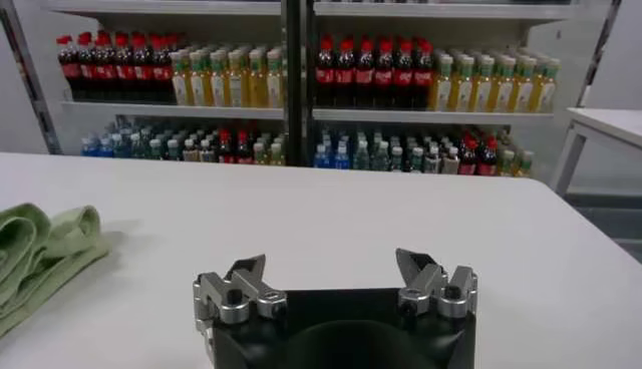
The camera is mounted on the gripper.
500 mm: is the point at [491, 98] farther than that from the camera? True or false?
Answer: true
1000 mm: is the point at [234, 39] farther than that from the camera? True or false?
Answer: true
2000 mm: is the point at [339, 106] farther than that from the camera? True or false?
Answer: false
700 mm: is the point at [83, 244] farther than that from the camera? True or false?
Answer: false
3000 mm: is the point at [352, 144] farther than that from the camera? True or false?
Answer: false
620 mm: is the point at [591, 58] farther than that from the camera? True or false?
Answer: true
